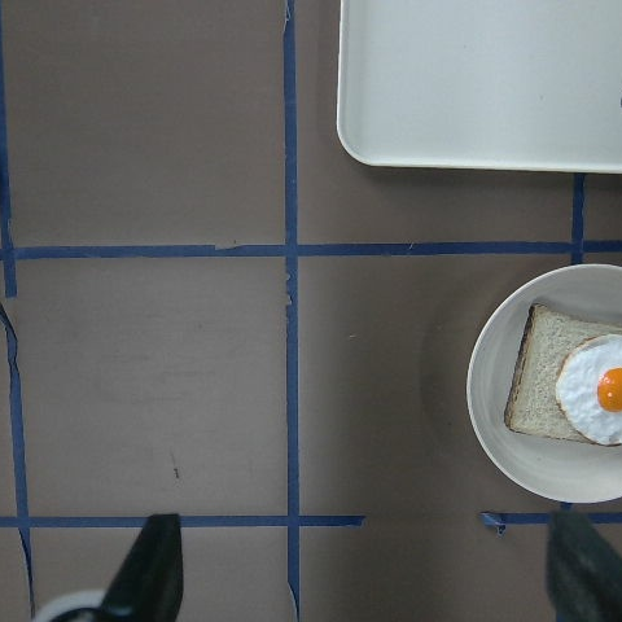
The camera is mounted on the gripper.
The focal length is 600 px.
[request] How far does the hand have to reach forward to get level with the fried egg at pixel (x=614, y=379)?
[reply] 12.8 inches
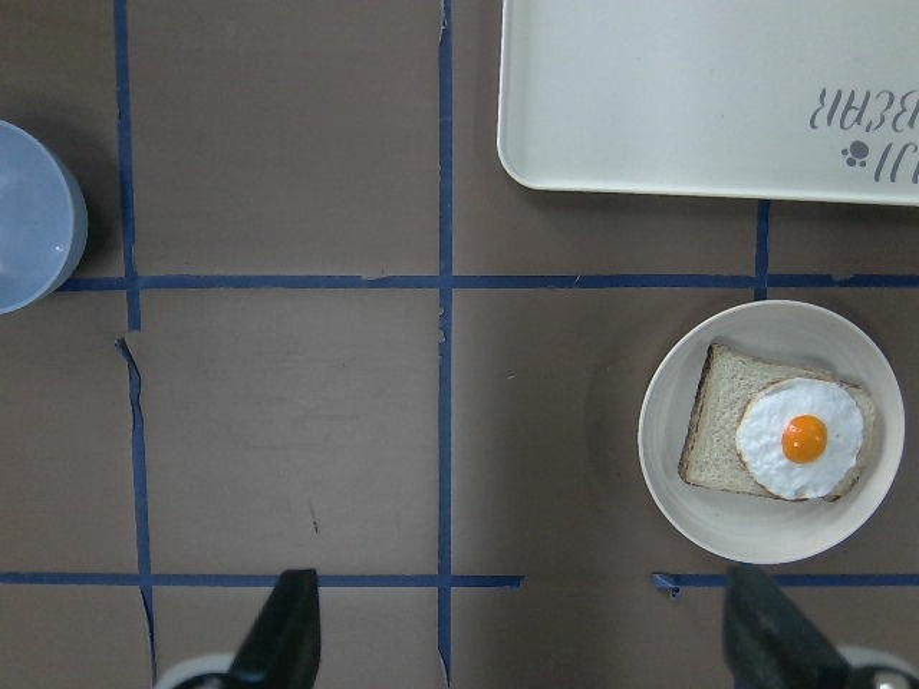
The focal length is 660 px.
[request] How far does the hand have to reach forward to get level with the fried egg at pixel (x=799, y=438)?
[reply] 12.8 inches
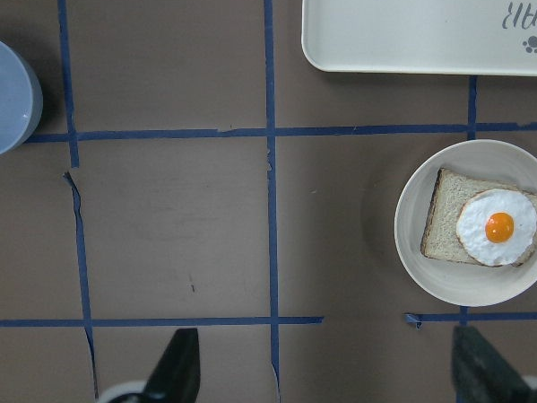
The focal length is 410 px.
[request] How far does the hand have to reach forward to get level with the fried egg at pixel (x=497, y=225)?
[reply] 12.7 inches
